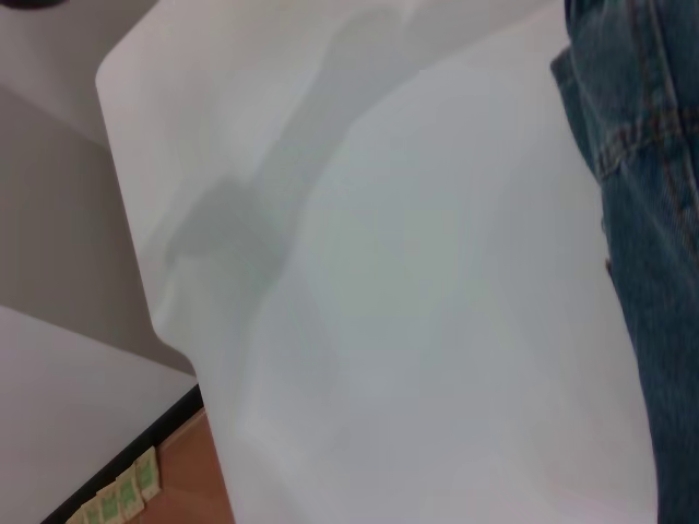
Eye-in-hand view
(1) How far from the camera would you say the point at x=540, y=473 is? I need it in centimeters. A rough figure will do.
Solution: 28 cm, roughly.
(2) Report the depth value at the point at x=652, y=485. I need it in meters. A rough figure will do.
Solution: 0.25 m, roughly.
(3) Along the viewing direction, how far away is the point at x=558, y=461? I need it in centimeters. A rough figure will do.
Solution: Around 28 cm.
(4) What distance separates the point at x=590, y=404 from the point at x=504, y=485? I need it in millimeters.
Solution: Looks like 50 mm.
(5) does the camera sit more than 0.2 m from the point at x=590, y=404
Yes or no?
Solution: Yes
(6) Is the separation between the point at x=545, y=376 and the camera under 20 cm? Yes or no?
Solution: No
